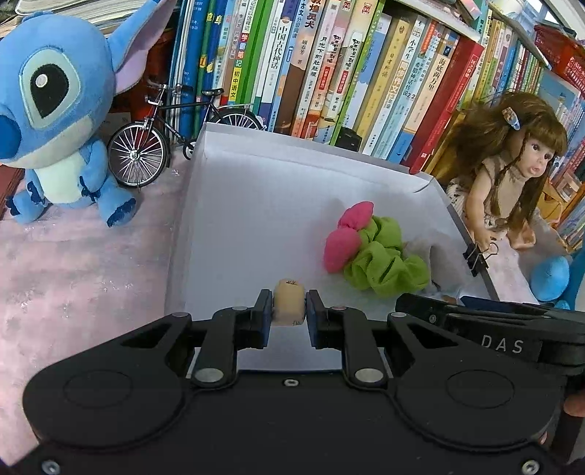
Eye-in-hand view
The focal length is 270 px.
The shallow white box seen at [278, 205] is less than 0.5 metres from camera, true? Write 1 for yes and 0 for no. 1
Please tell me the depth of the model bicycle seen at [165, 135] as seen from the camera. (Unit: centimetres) The model bicycle seen at [165, 135] sits about 24.7 centimetres away.
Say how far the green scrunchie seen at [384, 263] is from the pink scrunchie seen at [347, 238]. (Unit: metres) Approximately 0.033 metres.
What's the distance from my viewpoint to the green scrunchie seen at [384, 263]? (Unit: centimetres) I'd say 18.9 centimetres.
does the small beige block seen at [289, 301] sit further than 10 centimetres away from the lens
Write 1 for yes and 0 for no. 1
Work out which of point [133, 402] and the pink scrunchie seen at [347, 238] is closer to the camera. Point [133, 402] is the nearer one.
